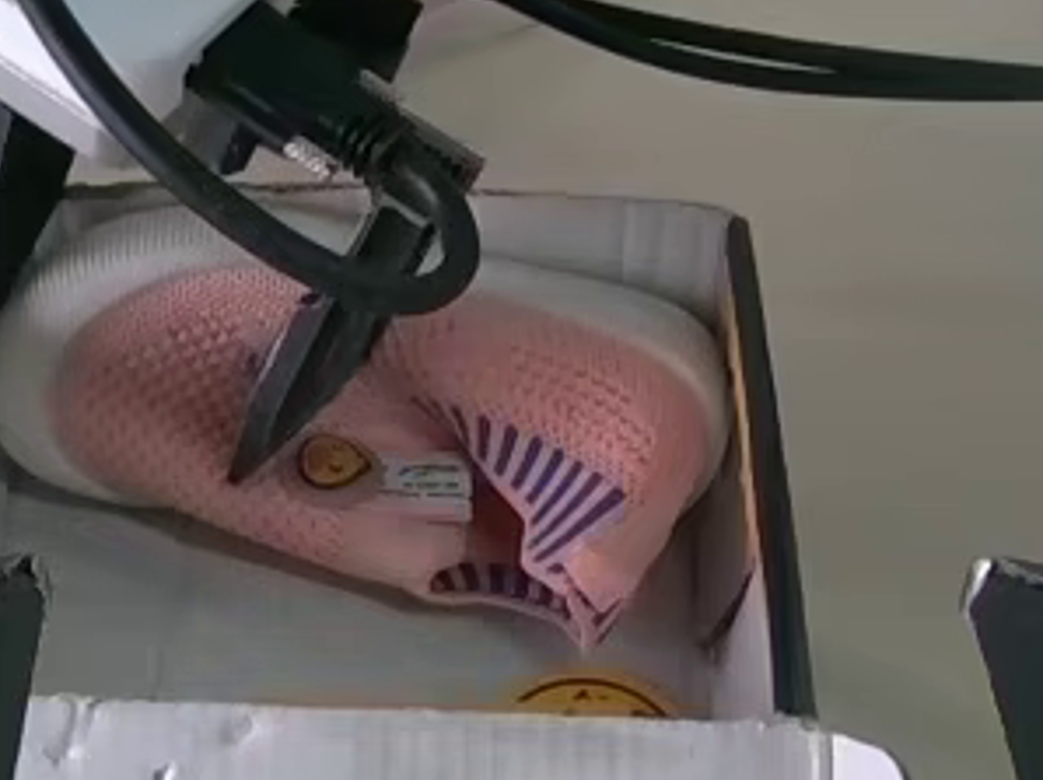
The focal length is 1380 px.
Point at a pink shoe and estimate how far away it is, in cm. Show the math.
Position in the image: (519, 449)
Edges: (16, 303), (701, 491)
Apparent span = √((701 - 16)² + (491 - 303)²) = 710 px
True span ≈ 14.7 cm
Distance from the camera = focal length · true span / apparent span = 1380 · 14.7 / 710 = 28.6 cm
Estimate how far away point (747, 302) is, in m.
0.264
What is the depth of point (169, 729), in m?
0.217
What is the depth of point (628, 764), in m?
0.206
